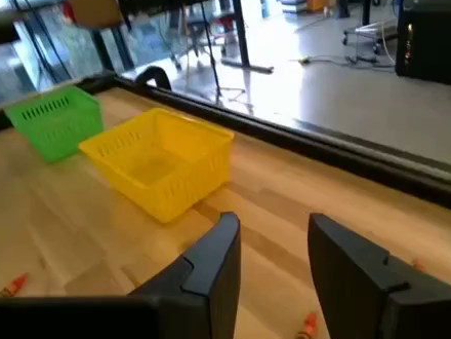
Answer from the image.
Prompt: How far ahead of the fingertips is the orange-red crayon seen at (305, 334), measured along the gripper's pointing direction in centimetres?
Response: I'd say 7.1 centimeters.

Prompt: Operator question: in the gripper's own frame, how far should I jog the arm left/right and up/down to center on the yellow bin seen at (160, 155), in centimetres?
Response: Move the gripper 12.6 centimeters to the left and 8.2 centimeters down.

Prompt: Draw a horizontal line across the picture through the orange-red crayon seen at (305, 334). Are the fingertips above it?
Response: Yes.

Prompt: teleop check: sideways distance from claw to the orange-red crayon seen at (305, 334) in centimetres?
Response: It's 2.8 centimeters to the right.

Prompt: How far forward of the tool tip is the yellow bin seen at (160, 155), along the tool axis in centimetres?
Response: Looks like 32.2 centimeters.

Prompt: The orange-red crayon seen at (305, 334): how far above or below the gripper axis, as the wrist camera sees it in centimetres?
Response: Offset is 12.2 centimeters down.

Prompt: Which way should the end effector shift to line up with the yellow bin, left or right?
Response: Easy: left.

